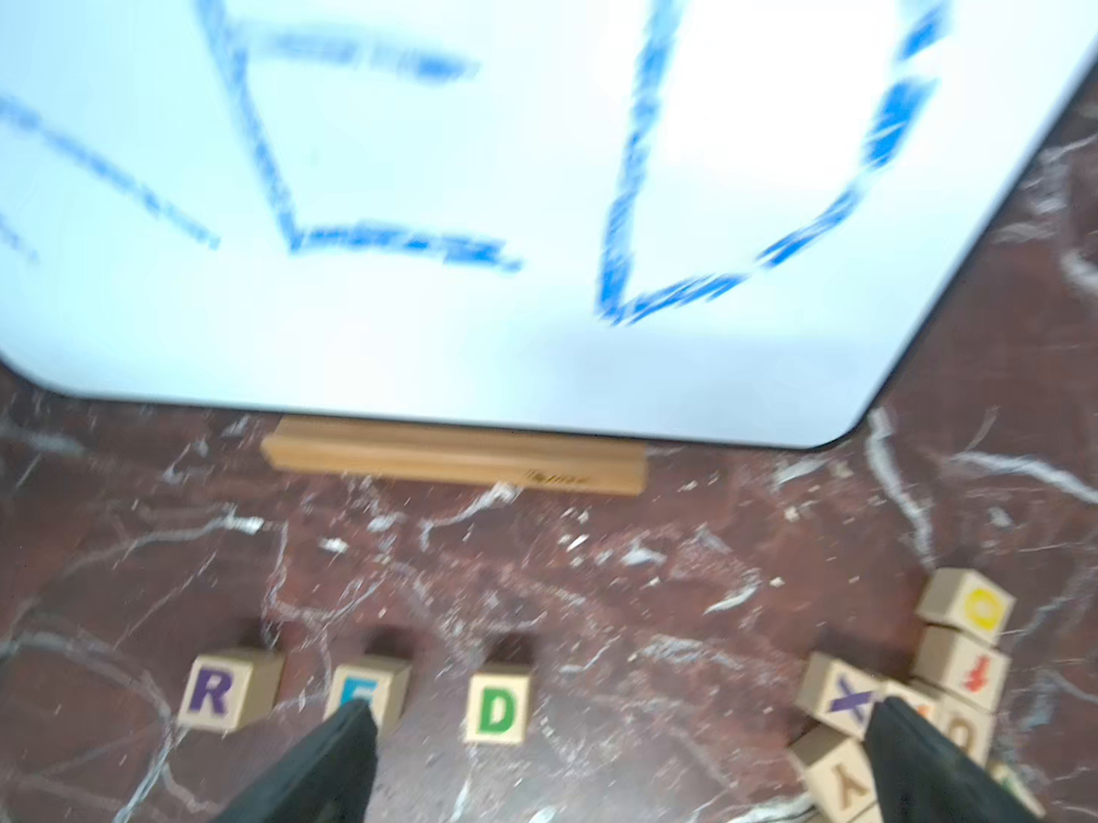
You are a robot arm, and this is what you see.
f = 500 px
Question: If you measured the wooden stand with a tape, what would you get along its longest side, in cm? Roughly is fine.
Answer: 19 centimeters

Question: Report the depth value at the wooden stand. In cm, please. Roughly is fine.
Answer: 25 centimeters

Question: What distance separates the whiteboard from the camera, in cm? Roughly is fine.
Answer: 18 centimeters

